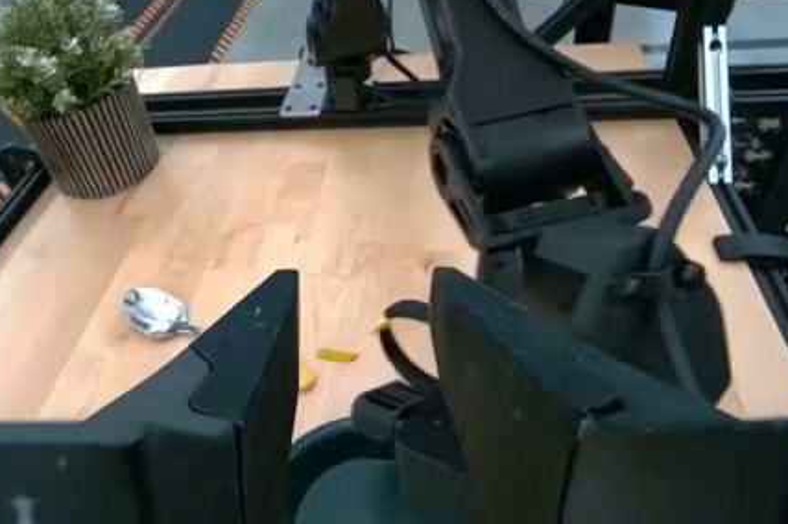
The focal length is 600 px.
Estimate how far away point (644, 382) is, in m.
0.064
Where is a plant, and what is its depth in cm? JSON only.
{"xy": [58, 52], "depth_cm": 58.1}
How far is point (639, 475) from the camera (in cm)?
4.9
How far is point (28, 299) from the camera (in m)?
0.584
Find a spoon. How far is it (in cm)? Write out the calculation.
Location: (155, 312)
Endpoints: (126, 313), (187, 313)
Size in the image = 187 - 126 = 61 px
True size ≈ 5.3 cm
Depth = focal length · true size / size in the image = 600 · 5.3 / 61 = 52.1 cm
